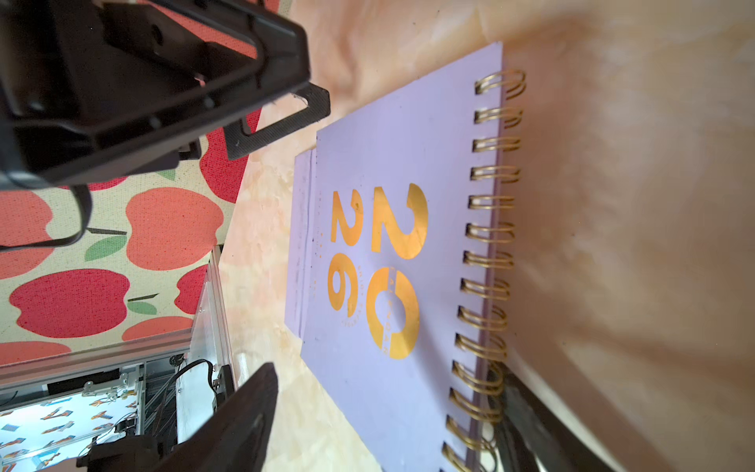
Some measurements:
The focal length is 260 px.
Input: Are my fingertips within 6 cm of the lilac cover at pixel column 402, row 141? Yes or no?
Output: No.
